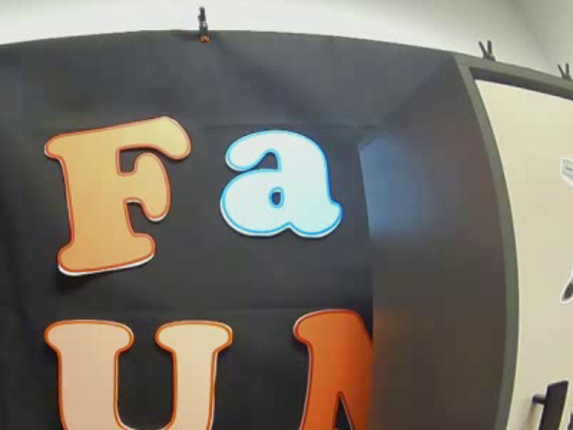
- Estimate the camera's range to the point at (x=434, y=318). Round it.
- 21 in
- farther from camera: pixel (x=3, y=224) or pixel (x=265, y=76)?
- pixel (x=265, y=76)
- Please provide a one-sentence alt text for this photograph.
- Large decorative cutout letters in orange, peach and pale blue are displayed on a black backdrop beside a dark panel.
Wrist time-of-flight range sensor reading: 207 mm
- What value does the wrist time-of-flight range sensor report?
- The wrist time-of-flight range sensor reports 207 mm.
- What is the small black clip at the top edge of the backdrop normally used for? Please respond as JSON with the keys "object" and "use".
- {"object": "clip", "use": "holding sheets of material in place"}
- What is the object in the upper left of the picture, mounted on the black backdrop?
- An orange cutout letter F
